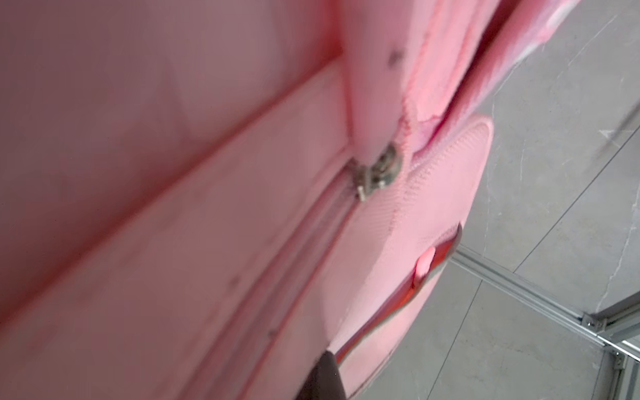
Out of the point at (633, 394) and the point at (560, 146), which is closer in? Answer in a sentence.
Weighing the point at (633, 394) against the point at (560, 146) for camera distance, the nearer is the point at (560, 146).
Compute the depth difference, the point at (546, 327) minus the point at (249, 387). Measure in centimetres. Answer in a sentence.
Along the optical axis, the point at (546, 327) is offset behind the point at (249, 387) by 73.0 centimetres.
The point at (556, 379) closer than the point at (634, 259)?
No
